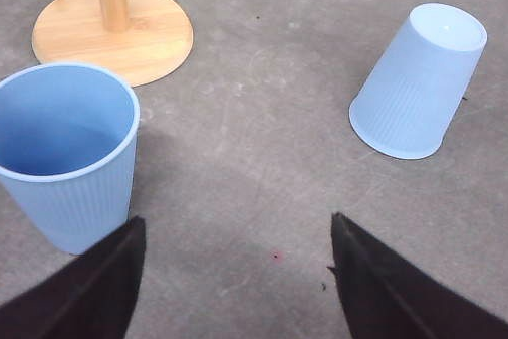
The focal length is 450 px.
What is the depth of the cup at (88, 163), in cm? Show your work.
True size ≈ 10.9 cm
Edge pixels: (15, 75), (128, 211)
Apparent size = sqrt((128 - 15)^2 + (211 - 75)^2) = 177 px
Depth = focal length * true size / apparent size = 450 * 10.9 / 177 = 27.7 cm
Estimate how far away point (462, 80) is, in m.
0.335
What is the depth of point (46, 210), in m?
0.243
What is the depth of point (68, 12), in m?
0.448
